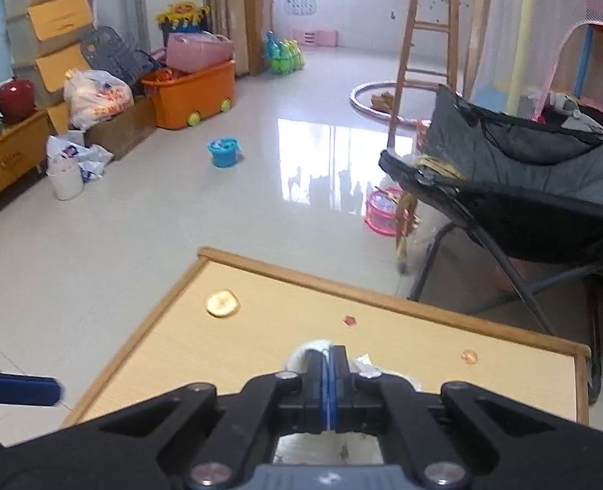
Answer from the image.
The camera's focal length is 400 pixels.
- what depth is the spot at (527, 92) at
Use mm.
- 1080 millimetres
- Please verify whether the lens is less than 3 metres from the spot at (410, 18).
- Yep
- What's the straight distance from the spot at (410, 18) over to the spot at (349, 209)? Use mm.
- 935 millimetres
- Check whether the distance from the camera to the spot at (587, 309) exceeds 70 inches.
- Nope
